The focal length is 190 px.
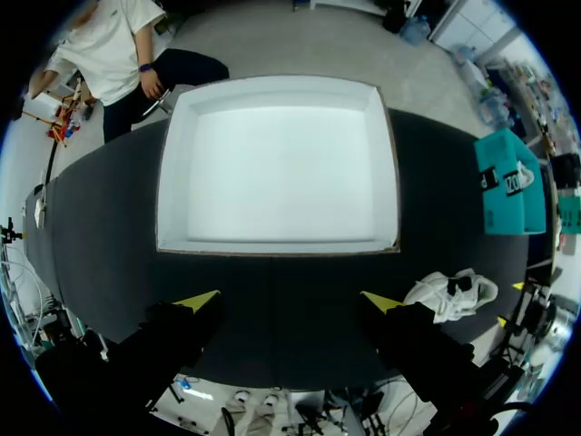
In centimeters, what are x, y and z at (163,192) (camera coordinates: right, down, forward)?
(-20.8, -5.0, 26.1)

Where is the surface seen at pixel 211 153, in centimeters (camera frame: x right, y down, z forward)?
(-16.1, -13.9, 34.7)

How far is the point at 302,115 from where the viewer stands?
1.140 feet

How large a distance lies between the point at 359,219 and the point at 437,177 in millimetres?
238

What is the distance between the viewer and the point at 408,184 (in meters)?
0.350

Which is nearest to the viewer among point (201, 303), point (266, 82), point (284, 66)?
point (201, 303)

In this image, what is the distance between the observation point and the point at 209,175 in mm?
347

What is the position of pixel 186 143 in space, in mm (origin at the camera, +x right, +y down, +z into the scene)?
(-209, -159, 318)

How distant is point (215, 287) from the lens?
34.9 cm

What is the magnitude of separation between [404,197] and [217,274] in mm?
413

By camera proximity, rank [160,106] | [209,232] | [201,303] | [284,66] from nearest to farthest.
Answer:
[201,303] < [209,232] < [160,106] < [284,66]

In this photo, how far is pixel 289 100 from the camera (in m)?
0.328

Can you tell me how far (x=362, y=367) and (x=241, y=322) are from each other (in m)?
0.317

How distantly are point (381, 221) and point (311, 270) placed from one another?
15.6cm

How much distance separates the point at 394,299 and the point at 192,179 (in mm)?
492

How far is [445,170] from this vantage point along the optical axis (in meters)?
0.349

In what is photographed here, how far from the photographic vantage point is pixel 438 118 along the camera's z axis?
2.963ft

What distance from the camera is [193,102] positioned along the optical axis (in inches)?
11.39

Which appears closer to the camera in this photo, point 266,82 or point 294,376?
point 266,82

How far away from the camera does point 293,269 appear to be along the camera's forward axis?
1.149 ft

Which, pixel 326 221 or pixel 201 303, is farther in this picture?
pixel 326 221

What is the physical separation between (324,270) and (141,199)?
0.443m

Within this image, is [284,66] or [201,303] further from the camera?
[284,66]
